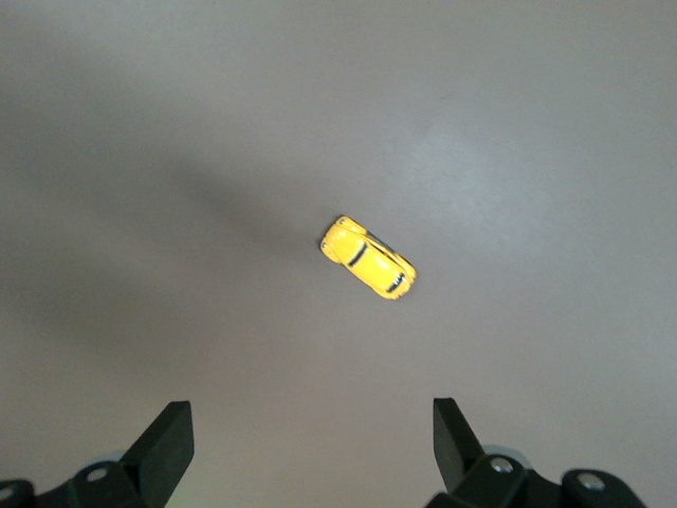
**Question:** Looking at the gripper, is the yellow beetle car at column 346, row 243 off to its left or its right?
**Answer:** Right for the yellow beetle car at column 346, row 243.

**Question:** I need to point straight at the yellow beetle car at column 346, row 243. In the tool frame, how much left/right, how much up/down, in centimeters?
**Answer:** It's 2 centimeters right and 4 centimeters up.

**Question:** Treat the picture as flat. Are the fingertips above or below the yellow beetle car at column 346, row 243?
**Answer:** The fingertips appear below the yellow beetle car at column 346, row 243 in the picture.

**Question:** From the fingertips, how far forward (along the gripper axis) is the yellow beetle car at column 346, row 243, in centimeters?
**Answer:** That'd be 25 centimeters.

